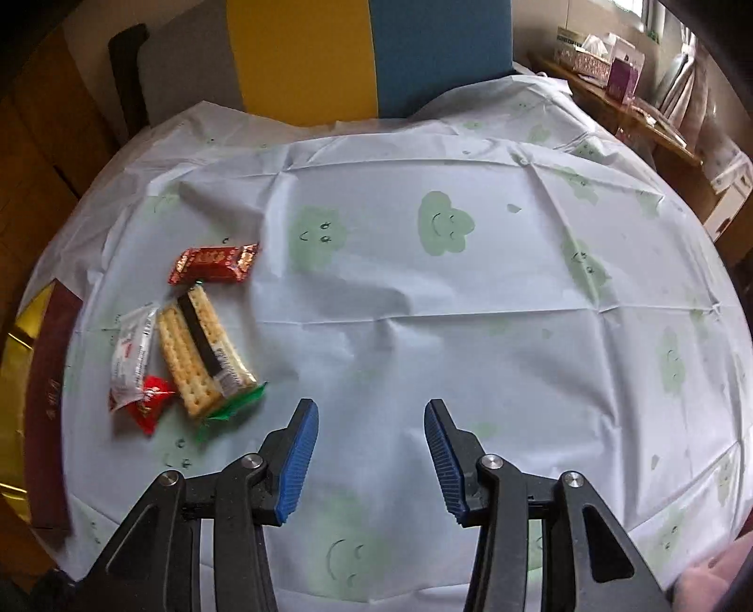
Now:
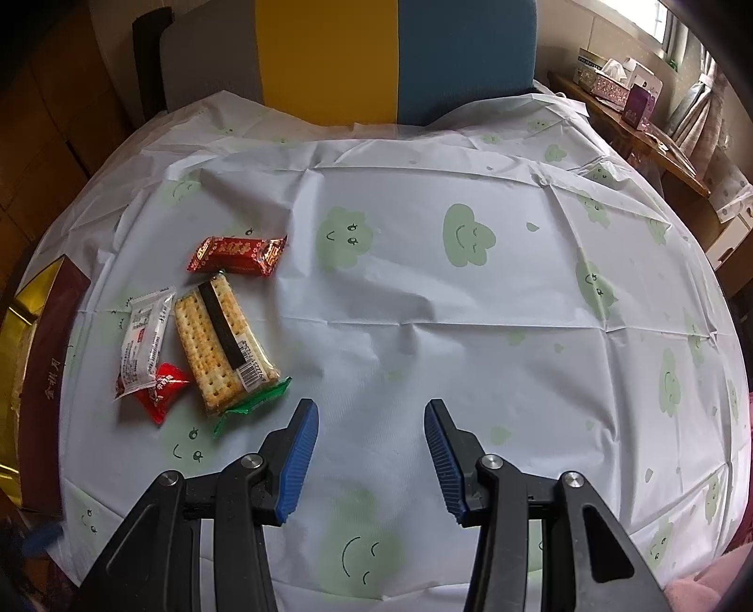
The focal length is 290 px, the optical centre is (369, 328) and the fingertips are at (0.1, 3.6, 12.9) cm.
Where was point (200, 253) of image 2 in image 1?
[180, 265]
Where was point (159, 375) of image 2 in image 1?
[146, 387]
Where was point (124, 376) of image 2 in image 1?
[114, 391]
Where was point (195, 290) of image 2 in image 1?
[174, 302]
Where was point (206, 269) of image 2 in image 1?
[185, 280]
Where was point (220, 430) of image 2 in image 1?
[203, 438]
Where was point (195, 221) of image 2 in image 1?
[175, 235]
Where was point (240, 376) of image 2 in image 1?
[218, 384]
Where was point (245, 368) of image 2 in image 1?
[222, 375]
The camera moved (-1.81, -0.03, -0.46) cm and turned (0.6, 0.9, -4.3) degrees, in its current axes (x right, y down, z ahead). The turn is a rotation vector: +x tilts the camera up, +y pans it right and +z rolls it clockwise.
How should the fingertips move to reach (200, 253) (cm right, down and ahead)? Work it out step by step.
In image 1: (180, 265)
Lens distortion: too large to triangulate
Depth ~ 20.3 cm
Right of the camera ~ -13.9 cm
Down from the camera ~ -6.2 cm
Offset = (right, down, depth) - fingertips = (-13.9, -6.2, 20.3) - (0.1, 3.6, 12.9) = (-14.0, -9.8, 7.4) cm
Between the fingers? no
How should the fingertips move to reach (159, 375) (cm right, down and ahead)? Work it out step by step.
In image 1: (146, 387)
Lens distortion: too large to triangulate
Depth ~ 15.2 cm
Right of the camera ~ -13.8 cm
Down from the camera ~ 3.1 cm
Offset = (right, down, depth) - fingertips = (-13.8, 3.1, 15.2) - (0.1, 3.6, 12.9) = (-13.9, -0.5, 2.3) cm
Between the fingers? no
